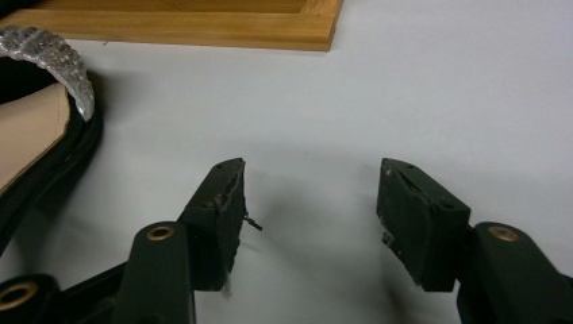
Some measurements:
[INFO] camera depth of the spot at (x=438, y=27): 15.6 cm
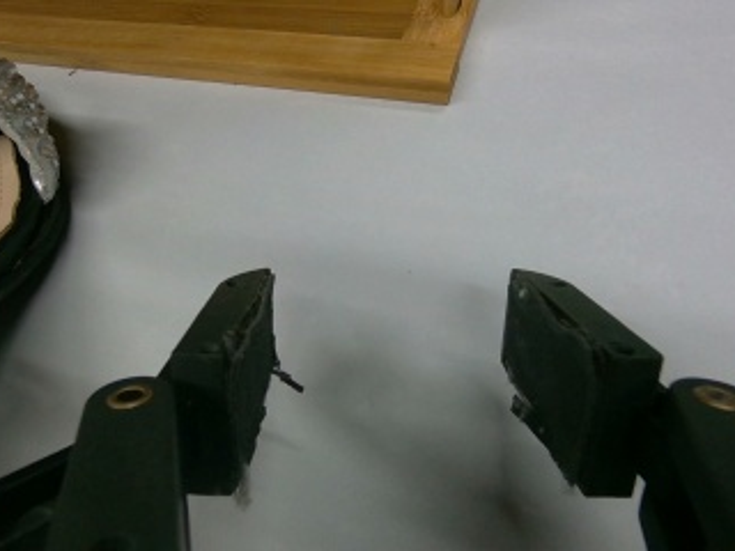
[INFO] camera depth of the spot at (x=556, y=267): 13.3 cm
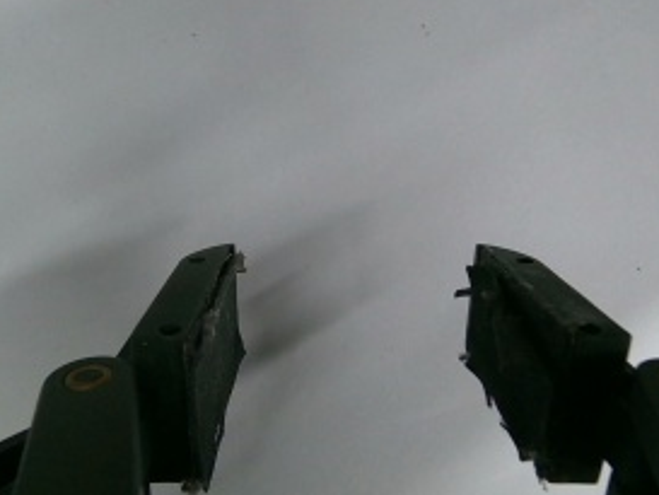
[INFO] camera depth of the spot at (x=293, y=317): 14.1 cm
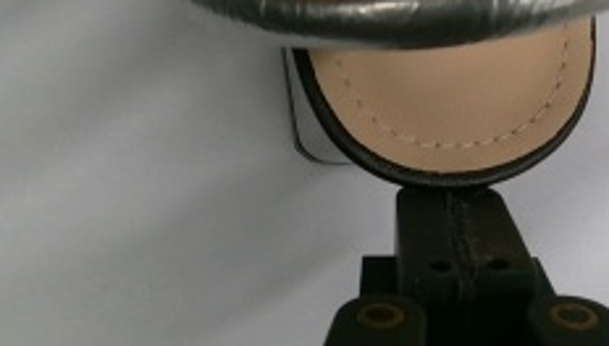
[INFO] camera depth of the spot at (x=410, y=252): 8.4 cm
